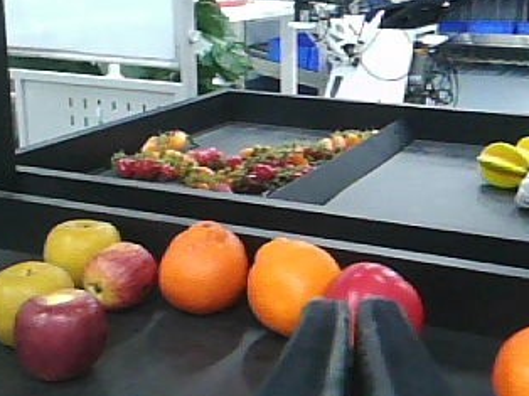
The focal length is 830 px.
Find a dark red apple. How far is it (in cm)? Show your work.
Location: (120, 275)
Edge pixels: (99, 253), (143, 297)
Size in pixels = √((143 − 99)² + (297 − 253)²) = 62 px
Actual size ≈ 6.5 cm
Distance = focal length × actual size ÷ size in pixels = 830 × 6.5 ÷ 62 = 87.0 cm
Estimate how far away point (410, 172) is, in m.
1.44
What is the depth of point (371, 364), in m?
0.10
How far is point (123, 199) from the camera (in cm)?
109.8
